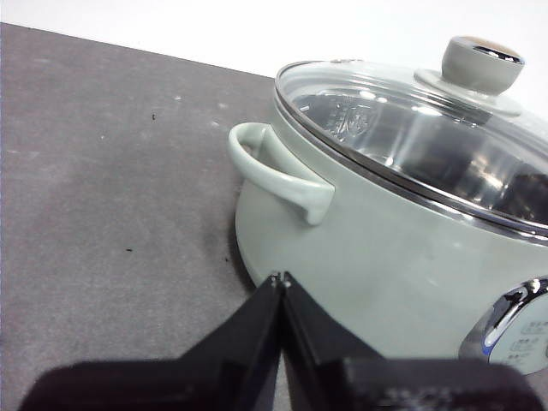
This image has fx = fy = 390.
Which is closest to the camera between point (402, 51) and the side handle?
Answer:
the side handle
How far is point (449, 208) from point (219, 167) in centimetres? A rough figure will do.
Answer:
30 cm
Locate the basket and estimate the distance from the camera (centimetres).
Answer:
I can't see the basket here.
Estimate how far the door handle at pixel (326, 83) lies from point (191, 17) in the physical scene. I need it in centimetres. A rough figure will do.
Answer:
I don't see any door handle in this image.
